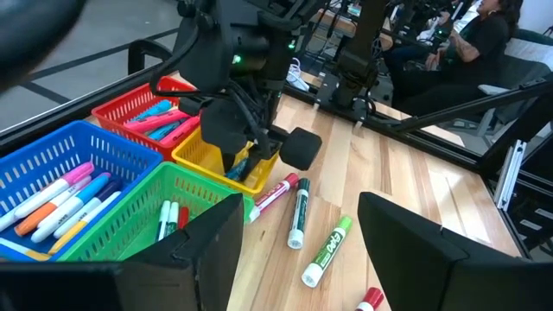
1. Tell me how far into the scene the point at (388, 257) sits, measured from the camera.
Looks like 8.4 cm.
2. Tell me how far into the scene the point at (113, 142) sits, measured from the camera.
Looks like 32.6 cm.
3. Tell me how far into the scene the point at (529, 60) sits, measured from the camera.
Looks like 165.9 cm.
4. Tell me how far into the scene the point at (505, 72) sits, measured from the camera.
Looks like 169.4 cm.
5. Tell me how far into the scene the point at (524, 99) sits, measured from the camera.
Looks like 53.9 cm.
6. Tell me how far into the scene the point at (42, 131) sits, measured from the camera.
Looks like 36.2 cm.
